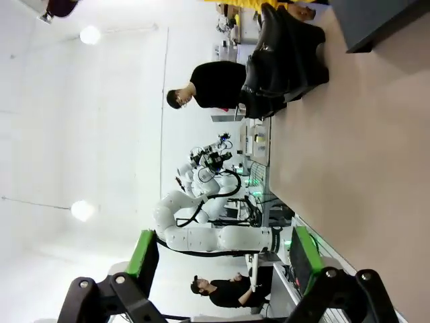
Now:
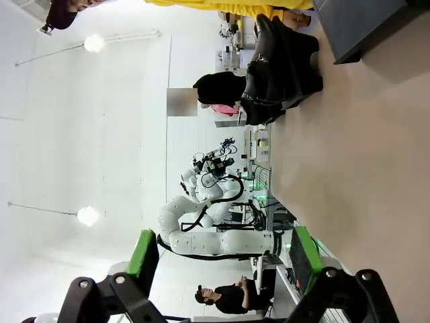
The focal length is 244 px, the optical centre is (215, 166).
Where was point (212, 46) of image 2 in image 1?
[209, 40]
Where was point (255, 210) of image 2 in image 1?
[251, 207]
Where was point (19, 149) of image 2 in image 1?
[14, 142]
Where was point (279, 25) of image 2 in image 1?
[284, 14]
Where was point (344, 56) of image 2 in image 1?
[356, 46]
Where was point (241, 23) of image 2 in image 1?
[239, 17]
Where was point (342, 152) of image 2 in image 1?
[349, 145]
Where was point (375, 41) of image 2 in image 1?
[387, 31]
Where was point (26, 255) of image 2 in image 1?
[20, 250]
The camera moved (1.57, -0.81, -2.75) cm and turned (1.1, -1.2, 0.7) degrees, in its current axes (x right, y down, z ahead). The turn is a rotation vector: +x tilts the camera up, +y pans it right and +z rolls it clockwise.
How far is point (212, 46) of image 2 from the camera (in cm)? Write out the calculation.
In image 1: (209, 40)
Lens distortion: too large to triangulate
Depth: about 494.9 cm
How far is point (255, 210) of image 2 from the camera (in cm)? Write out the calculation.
In image 1: (251, 207)
Lens distortion: small
Without the rotation = (251, 207) rotated by (-1.1, 1.2, -0.7) degrees = (257, 212)
Parallax in x = 257 - 255 = 2 px, too small to triangulate
Depth: about 230.3 cm
